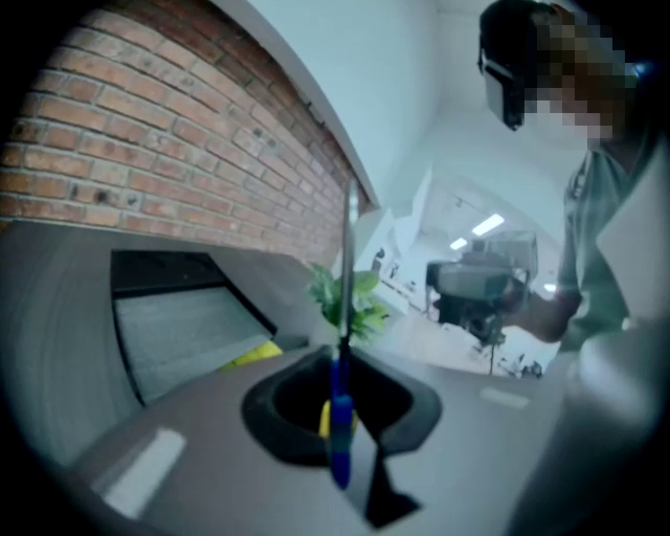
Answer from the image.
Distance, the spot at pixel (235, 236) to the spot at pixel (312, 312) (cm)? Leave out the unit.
43
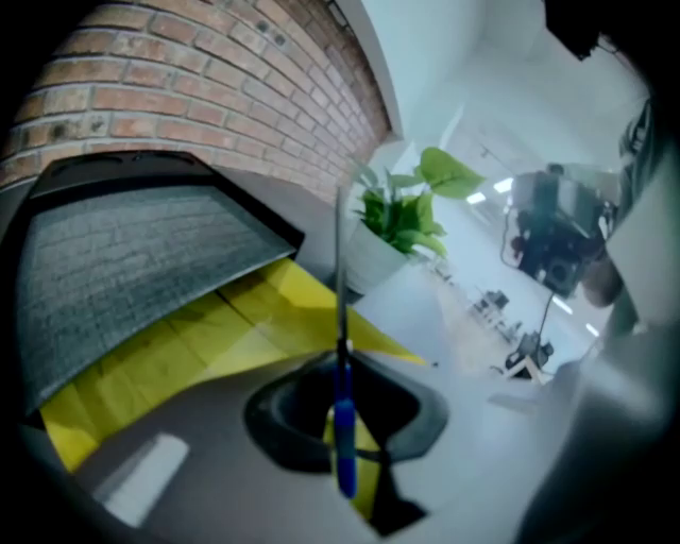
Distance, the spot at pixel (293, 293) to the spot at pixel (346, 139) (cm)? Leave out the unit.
93
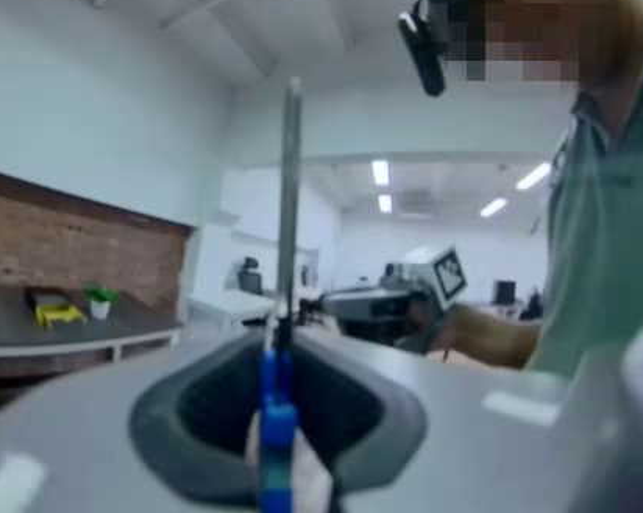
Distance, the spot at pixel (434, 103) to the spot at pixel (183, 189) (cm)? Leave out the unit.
216
